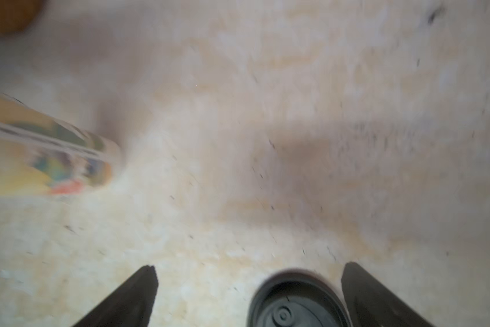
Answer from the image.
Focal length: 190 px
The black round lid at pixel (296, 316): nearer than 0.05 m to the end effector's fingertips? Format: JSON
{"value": false}

